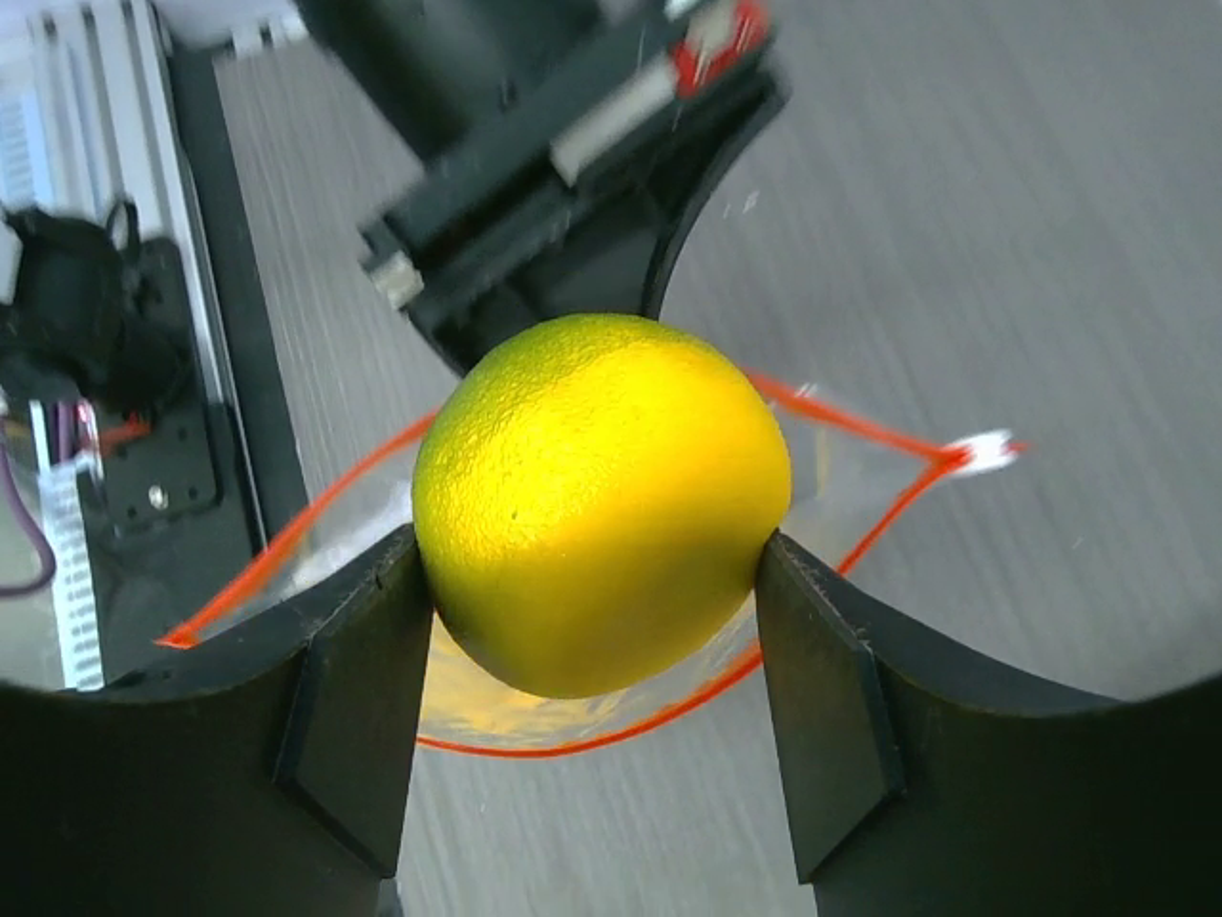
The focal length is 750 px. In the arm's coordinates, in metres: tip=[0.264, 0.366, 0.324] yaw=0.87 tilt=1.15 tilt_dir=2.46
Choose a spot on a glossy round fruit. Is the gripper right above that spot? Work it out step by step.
Glossy round fruit: pixel (602, 461)
Going straight down, the gripper lands at: (599, 548)
Offset right in the picture ≈ 0.002 m
Offset up in the picture ≈ 0.008 m
Picture right, in the arm's axes = (cos(yaw), sin(yaw)) = (cos(0.87), sin(0.87)) = (0.645, 0.764)
Picture up, in the arm's axes = (-sin(yaw), cos(yaw)) = (-0.764, 0.645)
Move = offset right * picture right + offset up * picture up = 0.002 * (0.645, 0.764) + 0.008 * (-0.764, 0.645) = (-0.005, 0.007) m
New position = tip + move = (0.264, 0.366) + (-0.005, 0.007) = (0.259, 0.373) m
Length of the move = sqrt((-0.005)^2 + 0.007^2) = 0.009 m
Lined up (within 0.02 m)? 0.009 < 0.02, so yes
